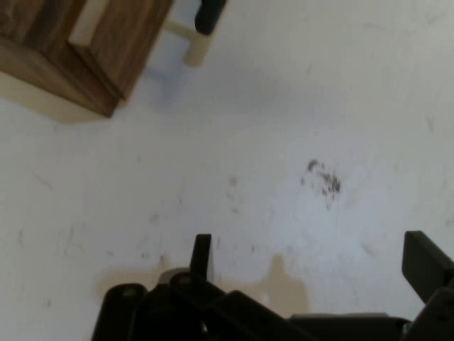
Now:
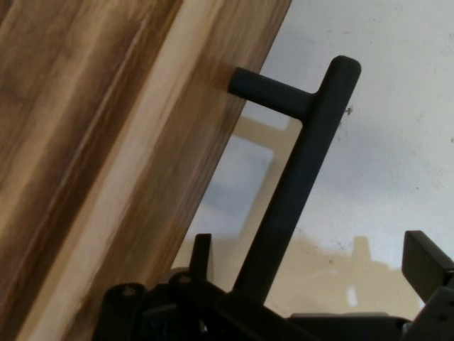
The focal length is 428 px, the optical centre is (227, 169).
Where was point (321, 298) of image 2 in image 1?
[272, 11]
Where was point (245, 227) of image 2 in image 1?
out of view
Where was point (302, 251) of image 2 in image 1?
out of view
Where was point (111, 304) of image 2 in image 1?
on the gripper
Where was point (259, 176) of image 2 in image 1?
out of view
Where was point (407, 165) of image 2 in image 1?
out of view
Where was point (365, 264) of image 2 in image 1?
out of view
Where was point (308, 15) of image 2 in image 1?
out of view
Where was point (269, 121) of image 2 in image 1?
out of view
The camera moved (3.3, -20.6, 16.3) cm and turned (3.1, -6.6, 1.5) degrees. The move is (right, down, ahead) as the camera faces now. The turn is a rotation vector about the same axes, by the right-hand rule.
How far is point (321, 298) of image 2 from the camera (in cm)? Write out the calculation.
Same point in image 1: (272, 11)
Lens distortion: small
Corrected for the turn = (272, 11) rotated by (-3.1, 6.6, -1.5) degrees = (317, 32)
Disparity in y = 32 - 298 = -266 px
Pixels from centre = 32 - 169 = -137 px
Depth = (focal length · move down - pixels from centre · move ahead) / disparity = (428 · (-20.6) - (-137) · 16.3) / (-266) = (-8816.8 - (-2233.1)) / (-266) = -6583.7 / (-266) = 24.8 cm
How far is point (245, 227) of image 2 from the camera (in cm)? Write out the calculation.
Same point in image 1: out of view, so can't triangulate
Depth ≈ 26.8 cm
